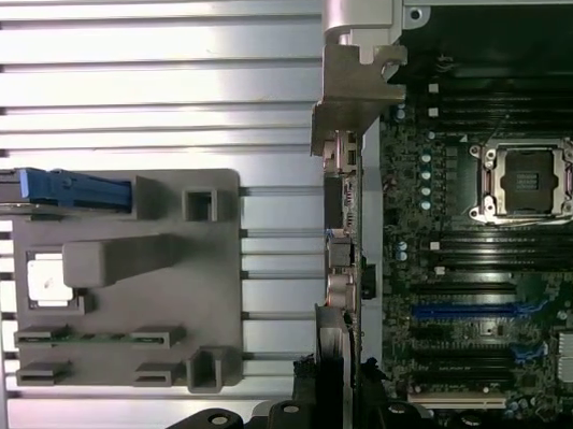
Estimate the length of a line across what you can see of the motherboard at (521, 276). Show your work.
Actual size ≈ 30.3 cm
Edges: (521, 81), (521, 418)
Size in pixels = 418 − 81 = 337 px
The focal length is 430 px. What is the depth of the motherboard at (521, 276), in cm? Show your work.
Depth = focal length × actual size ÷ size in pixels = 430 × 30.3 ÷ 337 = 38.7 cm
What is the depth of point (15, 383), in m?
0.42
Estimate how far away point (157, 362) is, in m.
0.41
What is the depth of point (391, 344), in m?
0.39
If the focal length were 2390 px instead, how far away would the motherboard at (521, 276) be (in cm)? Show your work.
Depth = focal length × actual size ÷ size in pixels = 2390 × 30.3 ÷ 337 = 214.9 cm
